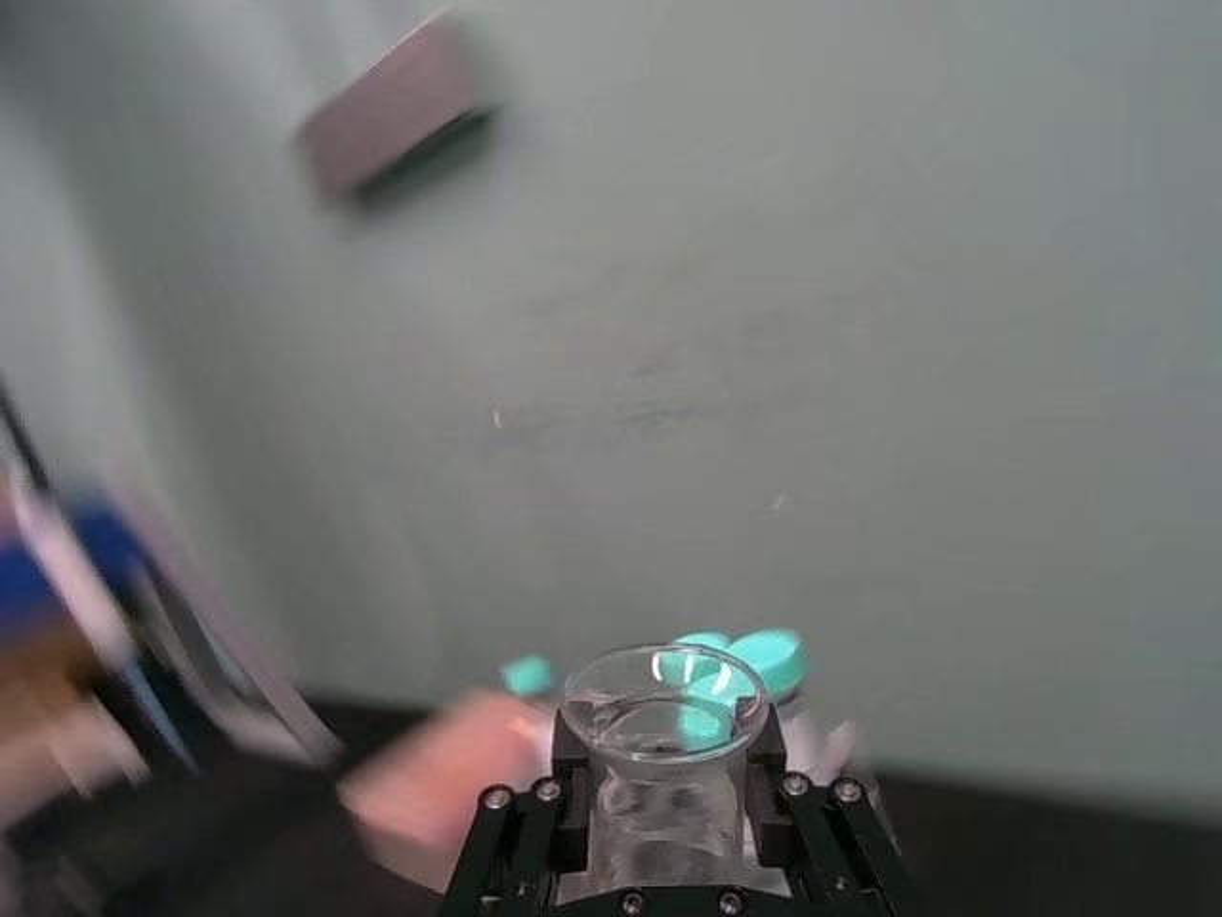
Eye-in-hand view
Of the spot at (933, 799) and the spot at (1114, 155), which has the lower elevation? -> The spot at (933, 799)
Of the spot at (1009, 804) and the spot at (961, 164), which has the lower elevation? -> The spot at (1009, 804)
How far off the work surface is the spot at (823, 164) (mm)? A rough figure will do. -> 279 mm
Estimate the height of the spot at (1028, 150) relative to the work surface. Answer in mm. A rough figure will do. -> 248 mm
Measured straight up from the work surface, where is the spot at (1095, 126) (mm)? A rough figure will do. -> 251 mm
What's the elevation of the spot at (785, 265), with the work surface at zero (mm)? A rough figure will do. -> 212 mm
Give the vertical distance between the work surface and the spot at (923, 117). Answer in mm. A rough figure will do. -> 290 mm
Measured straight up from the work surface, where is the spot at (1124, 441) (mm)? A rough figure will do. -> 34 mm
